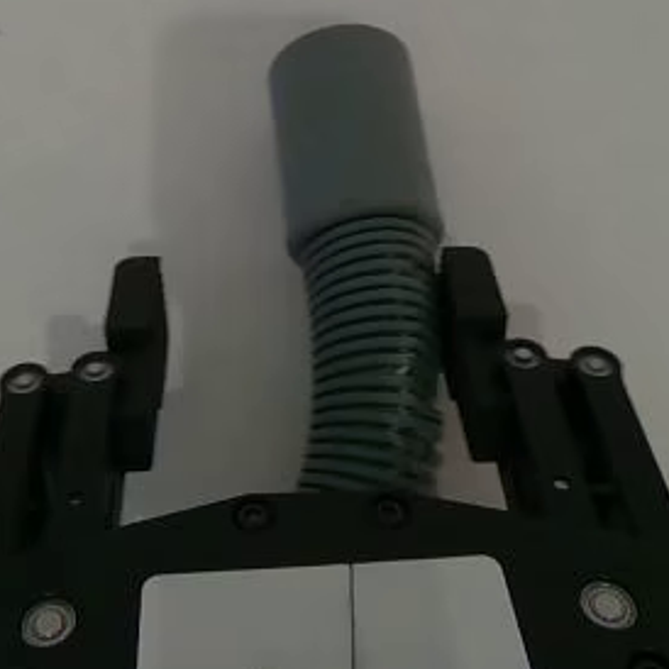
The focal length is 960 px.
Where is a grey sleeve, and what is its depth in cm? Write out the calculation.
Pixel: (347, 130)
Edge pixels: (276, 145), (422, 125)
Span in pixels = √((422 − 276)² + (145 − 125)²) = 147 px
Actual span ≈ 2.6 cm
Distance = focal length × actual span ÷ span in pixels = 960 × 2.6 ÷ 147 = 17.0 cm
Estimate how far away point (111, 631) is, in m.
0.104
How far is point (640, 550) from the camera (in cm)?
11.1
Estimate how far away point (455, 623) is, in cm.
10.3
